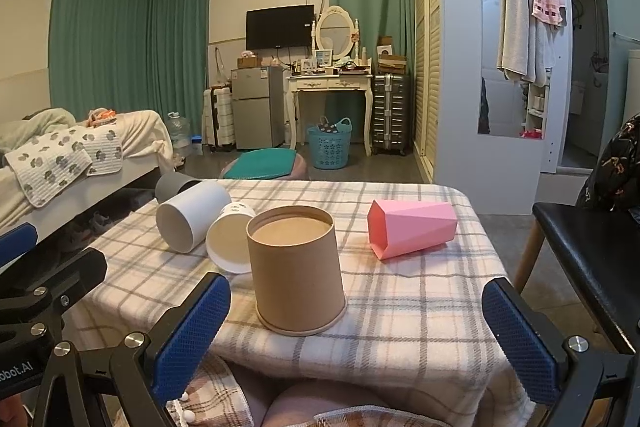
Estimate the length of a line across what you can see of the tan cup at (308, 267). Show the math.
True size ≈ 7.3 cm
Edges: (252, 277), (339, 263)
Size in the image = √((339 - 252)² + (277 - 263)²) = 88 px
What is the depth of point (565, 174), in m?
1.461
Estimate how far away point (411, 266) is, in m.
0.332
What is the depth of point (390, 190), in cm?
54.4
